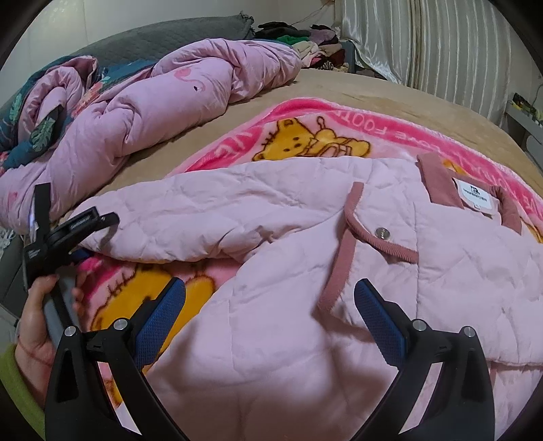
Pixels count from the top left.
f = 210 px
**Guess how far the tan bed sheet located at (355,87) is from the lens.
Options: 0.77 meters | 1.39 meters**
0.77 meters

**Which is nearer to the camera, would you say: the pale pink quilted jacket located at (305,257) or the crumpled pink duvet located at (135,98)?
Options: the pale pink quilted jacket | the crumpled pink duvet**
the pale pink quilted jacket

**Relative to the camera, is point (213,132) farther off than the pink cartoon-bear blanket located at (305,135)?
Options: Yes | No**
Yes

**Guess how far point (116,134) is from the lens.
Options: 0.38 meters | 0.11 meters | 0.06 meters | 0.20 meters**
0.38 meters

